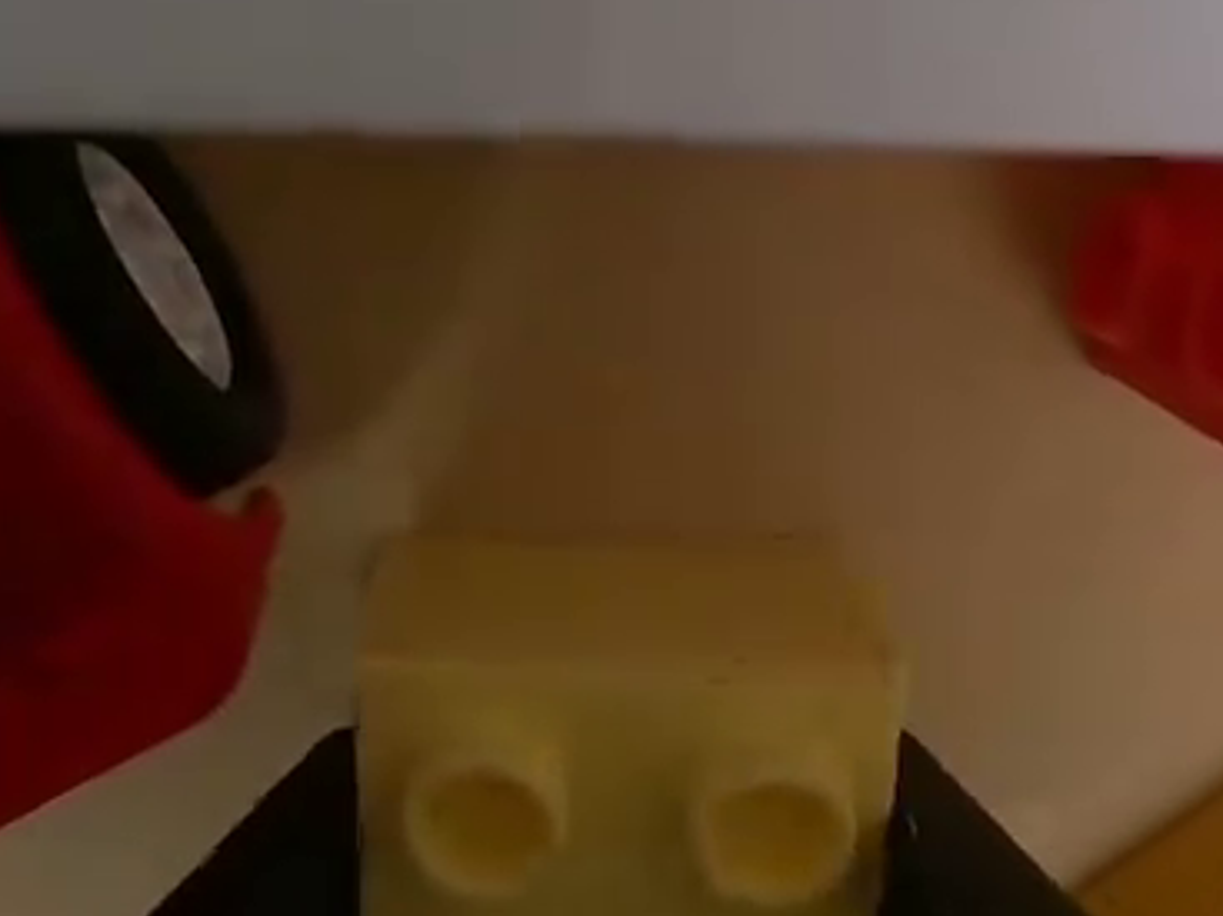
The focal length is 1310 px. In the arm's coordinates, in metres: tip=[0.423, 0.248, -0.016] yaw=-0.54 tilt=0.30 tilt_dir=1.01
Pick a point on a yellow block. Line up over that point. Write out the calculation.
Yellow block: at (631, 797)
Going straight down, the gripper lands at: (608, 800)
Gap right in the image ≈ 0.001 m
Gap up in the image ≈ 0.009 m
Image right, in the arm's axes = (cos(yaw), sin(yaw)) = (cos(-0.54), sin(-0.54)) = (0.858, -0.514)
Image up, in the arm's axes = (-sin(yaw), cos(yaw)) = (0.514, 0.858)
Move = gap right × image right + gap up × image up = 0.001 × (0.858, -0.514) + 0.009 × (0.514, 0.858) = (0.005, 0.007) m
Target = tip + move = (0.423, 0.248) + (0.005, 0.007) = (0.428, 0.255) m
Length of the move = √(0.005² + 0.007²) = 0.009 m
Already lined up (within 0.02 m)? 0.009 < 0.02, so yes
